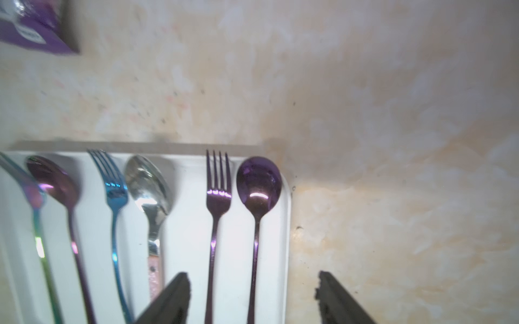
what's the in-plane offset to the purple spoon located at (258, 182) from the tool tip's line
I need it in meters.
Right: 0.000 meters / up: 0.012 meters
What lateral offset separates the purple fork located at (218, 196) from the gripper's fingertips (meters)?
Left: 0.037 meters
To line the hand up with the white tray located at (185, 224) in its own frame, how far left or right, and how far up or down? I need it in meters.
Left: 0.071 meters / down: 0.040 meters
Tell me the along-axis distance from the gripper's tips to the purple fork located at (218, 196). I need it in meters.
0.076 meters
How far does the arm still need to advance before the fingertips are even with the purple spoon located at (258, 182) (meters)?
0.062 meters
